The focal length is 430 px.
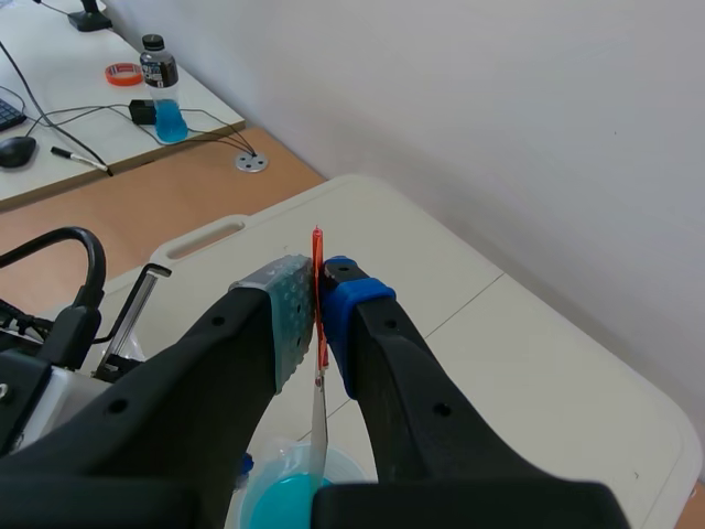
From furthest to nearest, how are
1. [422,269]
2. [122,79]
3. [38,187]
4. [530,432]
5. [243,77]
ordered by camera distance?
[122,79] > [243,77] > [38,187] > [422,269] > [530,432]

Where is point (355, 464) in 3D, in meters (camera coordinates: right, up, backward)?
(-0.003, -0.148, -0.313)

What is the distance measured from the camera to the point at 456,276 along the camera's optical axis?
0.549 m

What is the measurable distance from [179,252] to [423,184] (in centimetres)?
44.2

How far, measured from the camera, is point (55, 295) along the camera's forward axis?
2.312ft

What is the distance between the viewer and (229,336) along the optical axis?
0.084m

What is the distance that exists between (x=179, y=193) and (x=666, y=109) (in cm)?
83.6

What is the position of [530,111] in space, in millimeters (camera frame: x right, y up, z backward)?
(230, 202, -575)

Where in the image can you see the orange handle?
(317, 246)

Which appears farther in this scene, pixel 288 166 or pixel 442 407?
pixel 288 166

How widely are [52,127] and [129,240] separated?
412mm

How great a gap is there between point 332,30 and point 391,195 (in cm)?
35.5

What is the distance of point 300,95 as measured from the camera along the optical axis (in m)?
0.918

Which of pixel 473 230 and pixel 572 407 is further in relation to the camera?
pixel 473 230

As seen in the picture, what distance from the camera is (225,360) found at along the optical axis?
8.3 centimetres

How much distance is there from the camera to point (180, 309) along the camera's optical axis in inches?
18.38

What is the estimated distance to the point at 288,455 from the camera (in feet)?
1.016

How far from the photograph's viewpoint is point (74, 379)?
0.430 feet
